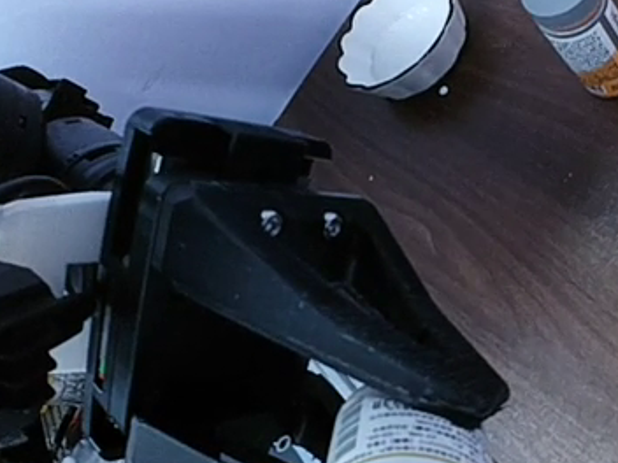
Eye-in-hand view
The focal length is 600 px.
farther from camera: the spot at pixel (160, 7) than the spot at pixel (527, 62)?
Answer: Yes
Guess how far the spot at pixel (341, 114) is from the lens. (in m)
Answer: I'd say 0.626 m.
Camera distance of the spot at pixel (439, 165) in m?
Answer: Close to 0.503 m.
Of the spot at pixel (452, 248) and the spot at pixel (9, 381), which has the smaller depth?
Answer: The spot at pixel (9, 381) is in front.
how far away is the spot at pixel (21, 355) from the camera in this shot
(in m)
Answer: Roughly 0.112 m from the viewpoint.
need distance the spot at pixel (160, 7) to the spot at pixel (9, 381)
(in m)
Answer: Approximately 0.622 m.
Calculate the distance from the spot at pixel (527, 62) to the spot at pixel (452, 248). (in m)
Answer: I'd say 0.174 m.
